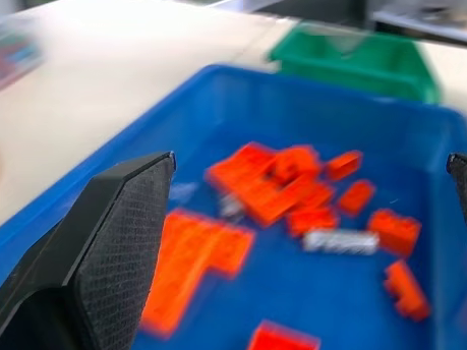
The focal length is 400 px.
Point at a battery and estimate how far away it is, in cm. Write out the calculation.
Position in the image: (355, 242)
Edges: (303, 238), (377, 243)
Apparent size = √((377 - 303)² + (243 - 238)²) = 74 px
Actual size ≈ 4.8 cm
Depth = focal length × actual size / apparent size = 400 × 4.8 / 74 = 25.9 cm
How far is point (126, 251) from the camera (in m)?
0.071
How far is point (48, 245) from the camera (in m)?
0.062
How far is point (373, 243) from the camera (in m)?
0.261
